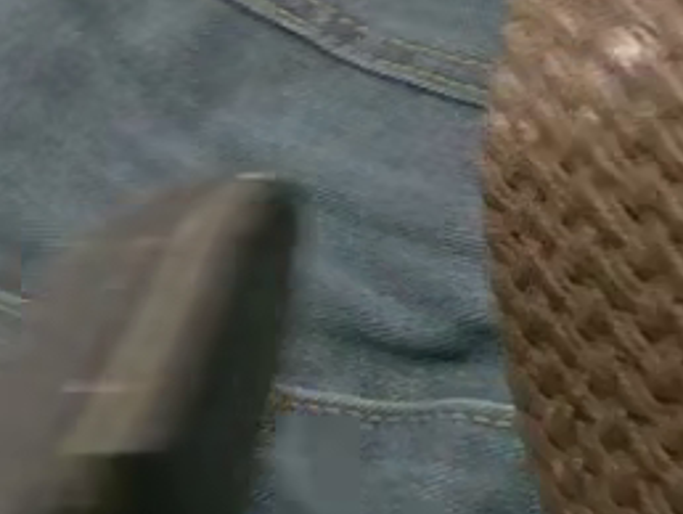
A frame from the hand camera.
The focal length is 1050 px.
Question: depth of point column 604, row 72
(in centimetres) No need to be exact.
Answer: 8 cm

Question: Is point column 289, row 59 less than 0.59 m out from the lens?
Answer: Yes

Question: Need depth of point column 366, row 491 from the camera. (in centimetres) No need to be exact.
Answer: 18 cm

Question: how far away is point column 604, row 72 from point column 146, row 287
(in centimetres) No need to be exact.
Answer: 4 cm

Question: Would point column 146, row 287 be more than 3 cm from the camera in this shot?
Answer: Yes

